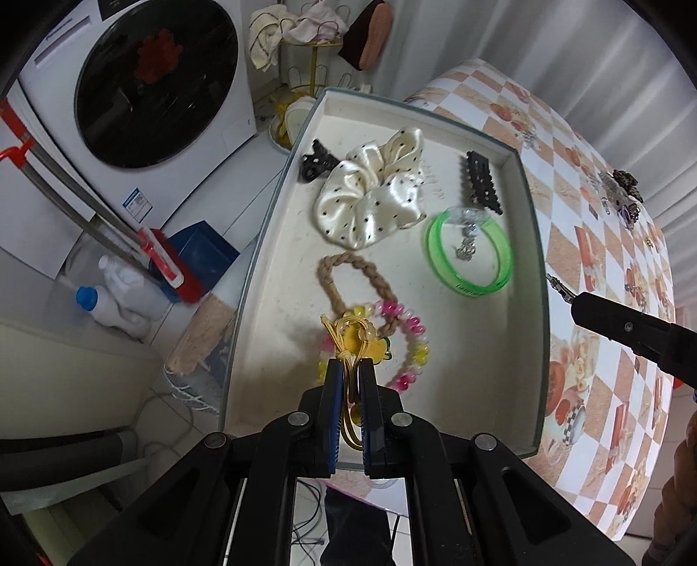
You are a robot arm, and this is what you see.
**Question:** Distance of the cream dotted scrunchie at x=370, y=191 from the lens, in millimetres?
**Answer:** ~165 millimetres

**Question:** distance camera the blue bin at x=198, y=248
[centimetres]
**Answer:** ~74.2 centimetres

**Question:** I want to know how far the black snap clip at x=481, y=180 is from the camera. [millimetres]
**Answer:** ~218 millimetres

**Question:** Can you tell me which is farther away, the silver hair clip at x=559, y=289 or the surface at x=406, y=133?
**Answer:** the silver hair clip at x=559, y=289

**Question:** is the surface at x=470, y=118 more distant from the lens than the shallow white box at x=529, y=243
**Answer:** yep

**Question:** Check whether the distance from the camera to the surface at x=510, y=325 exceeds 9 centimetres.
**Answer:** yep

